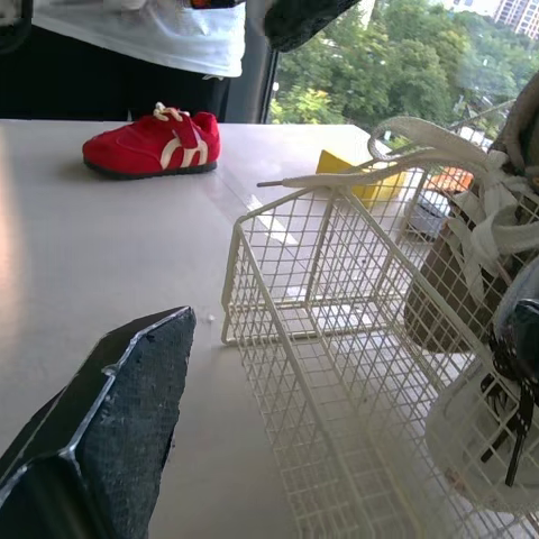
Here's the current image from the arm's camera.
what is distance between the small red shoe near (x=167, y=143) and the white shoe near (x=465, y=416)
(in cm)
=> approx. 44.6 cm
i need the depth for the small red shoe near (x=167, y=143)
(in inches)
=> approx. 19.9 in
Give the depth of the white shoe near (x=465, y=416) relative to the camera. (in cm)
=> approx. 20.0 cm
